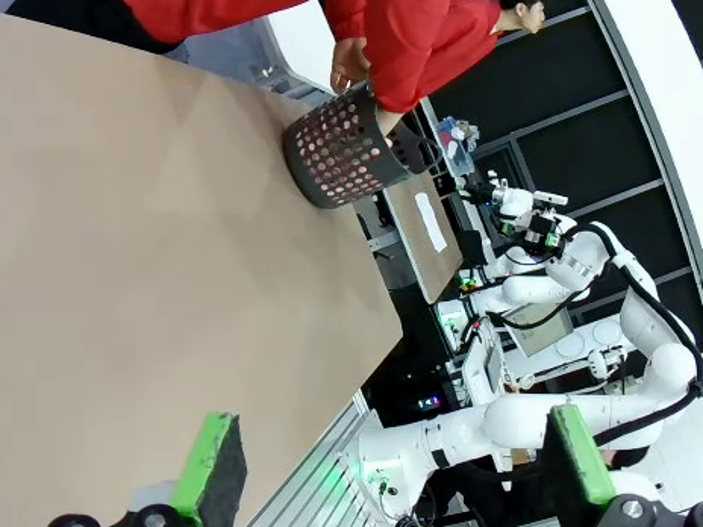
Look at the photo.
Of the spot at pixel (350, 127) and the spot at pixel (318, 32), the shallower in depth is the spot at pixel (350, 127).
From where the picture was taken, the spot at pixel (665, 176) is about 427 cm away.
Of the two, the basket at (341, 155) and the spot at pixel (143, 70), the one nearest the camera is the spot at pixel (143, 70).
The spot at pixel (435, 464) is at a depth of 108 cm.
